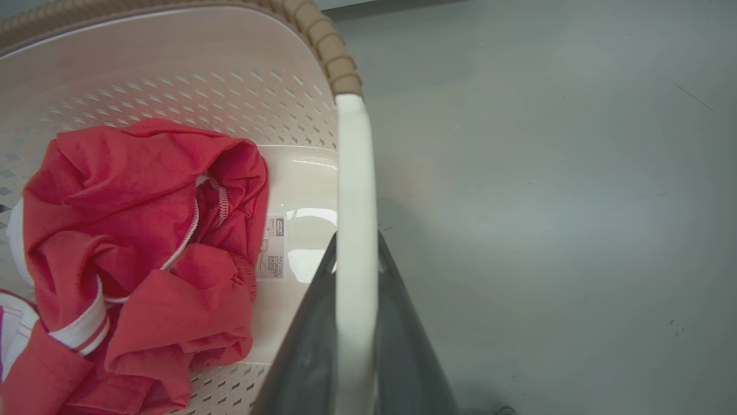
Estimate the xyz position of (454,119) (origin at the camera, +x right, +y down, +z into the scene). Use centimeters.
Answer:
(10.5, -13.6, 34.4)

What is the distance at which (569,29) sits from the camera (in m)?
0.341

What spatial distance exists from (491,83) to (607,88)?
13.7cm

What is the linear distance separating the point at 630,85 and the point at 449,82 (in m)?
0.212

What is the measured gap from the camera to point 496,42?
35.0 centimetres

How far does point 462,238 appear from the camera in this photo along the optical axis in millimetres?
323

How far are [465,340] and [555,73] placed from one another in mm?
339

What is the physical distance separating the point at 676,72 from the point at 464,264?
33.4 cm

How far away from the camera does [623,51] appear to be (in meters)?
0.321

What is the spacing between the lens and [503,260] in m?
0.314

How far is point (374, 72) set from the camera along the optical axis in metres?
0.378

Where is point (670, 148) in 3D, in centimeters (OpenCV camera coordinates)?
(34.0, -9.1, 29.9)

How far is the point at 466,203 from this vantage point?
1.075 ft

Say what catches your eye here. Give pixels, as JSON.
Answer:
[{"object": "label", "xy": [274, 247]}, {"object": "red garment", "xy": [144, 230]}]

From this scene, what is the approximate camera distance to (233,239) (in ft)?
0.717
